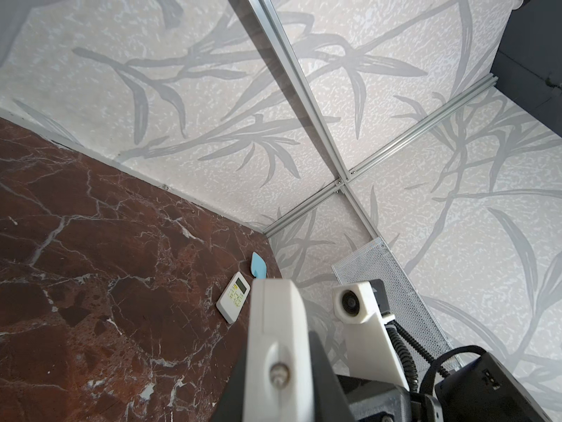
Between pixel 440,299 and the small remote at pixel 233,296, which is at greater depth?
(A) pixel 440,299
(B) the small remote at pixel 233,296
(A) pixel 440,299

Between pixel 359,332 and pixel 272,329, which is at greater depth?
(A) pixel 272,329
(B) pixel 359,332
(B) pixel 359,332

Between pixel 175,180 and pixel 283,323, which is at greater depth?
(A) pixel 175,180
(B) pixel 283,323
(A) pixel 175,180

Between pixel 453,244 and pixel 15,198, which is at greater depth?
(A) pixel 453,244
(B) pixel 15,198
(A) pixel 453,244

What's the straight distance from the small remote at pixel 233,296 over to pixel 175,180?
(A) 0.10 meters
(B) 0.05 meters
(C) 0.17 meters
(D) 0.31 meters
(D) 0.31 meters

how far is pixel 15,198 from pixel 272,329 in real life
(A) 1.08 meters
(B) 0.41 meters
(C) 0.67 meters
(D) 1.76 meters
(B) 0.41 meters

